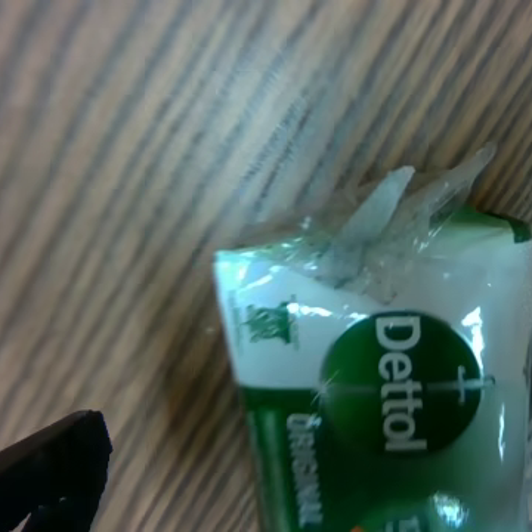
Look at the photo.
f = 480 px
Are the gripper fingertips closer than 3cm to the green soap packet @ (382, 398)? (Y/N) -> Y
